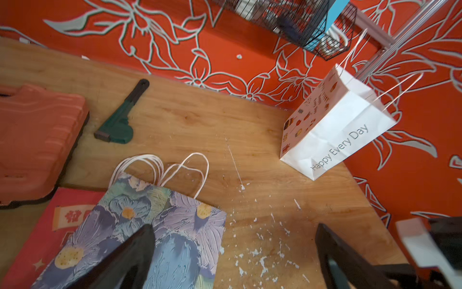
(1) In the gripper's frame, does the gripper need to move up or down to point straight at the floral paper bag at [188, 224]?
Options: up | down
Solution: down
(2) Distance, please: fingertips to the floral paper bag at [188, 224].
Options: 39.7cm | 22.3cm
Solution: 22.3cm
